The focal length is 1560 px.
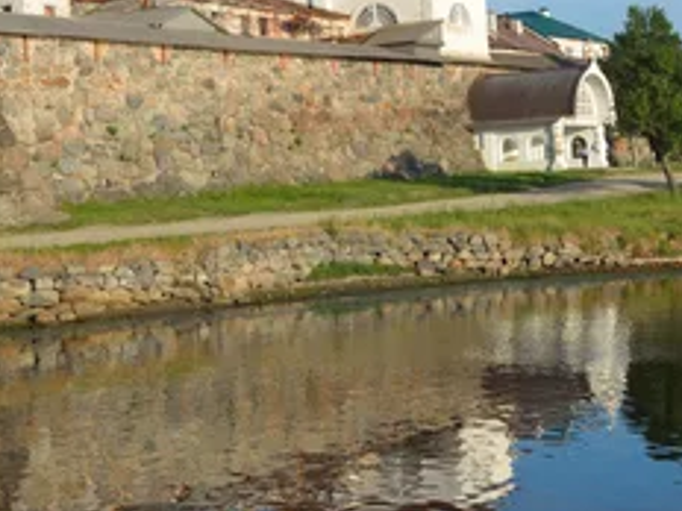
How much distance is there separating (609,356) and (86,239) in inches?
402

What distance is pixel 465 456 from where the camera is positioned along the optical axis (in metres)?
13.6

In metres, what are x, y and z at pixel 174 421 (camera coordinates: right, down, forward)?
(-1.63, 1.63, 15.67)

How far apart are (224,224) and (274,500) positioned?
636 inches

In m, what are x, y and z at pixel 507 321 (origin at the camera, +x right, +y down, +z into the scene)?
(2.40, 0.95, 22.49)

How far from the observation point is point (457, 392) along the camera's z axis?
1660 centimetres

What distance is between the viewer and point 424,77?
140 ft

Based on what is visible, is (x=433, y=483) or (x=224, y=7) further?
(x=224, y=7)

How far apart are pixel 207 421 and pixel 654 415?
4.37 m

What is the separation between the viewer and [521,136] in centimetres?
4447

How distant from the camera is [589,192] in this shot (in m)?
36.2

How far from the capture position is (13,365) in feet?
64.9

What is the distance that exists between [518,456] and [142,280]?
38.4 feet

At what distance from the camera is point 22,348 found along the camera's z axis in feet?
69.8

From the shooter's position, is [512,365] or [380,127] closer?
[512,365]

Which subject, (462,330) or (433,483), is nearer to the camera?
(433,483)

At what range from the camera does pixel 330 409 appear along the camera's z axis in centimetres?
1594

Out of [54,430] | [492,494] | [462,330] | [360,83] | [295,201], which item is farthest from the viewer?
[360,83]

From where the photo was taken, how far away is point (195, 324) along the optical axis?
76.2ft

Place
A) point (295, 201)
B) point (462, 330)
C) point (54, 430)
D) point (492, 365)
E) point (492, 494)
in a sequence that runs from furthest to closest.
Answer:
point (295, 201) > point (462, 330) > point (492, 365) > point (54, 430) > point (492, 494)

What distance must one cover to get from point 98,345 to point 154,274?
324 cm

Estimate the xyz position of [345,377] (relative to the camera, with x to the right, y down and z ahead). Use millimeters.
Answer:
(57, 1372, 17821)

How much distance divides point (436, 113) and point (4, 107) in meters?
15.7
